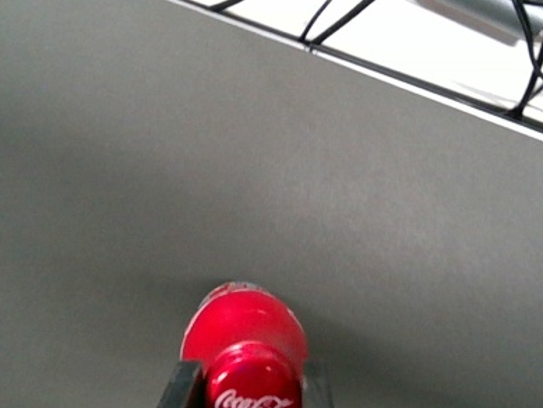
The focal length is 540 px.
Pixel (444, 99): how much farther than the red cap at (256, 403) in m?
0.213

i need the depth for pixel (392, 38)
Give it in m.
0.370

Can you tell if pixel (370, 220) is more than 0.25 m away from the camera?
Yes

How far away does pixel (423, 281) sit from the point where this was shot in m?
0.352

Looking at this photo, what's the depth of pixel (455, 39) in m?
0.376

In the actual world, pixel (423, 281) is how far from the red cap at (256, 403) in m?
0.231

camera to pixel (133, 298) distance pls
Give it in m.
0.329

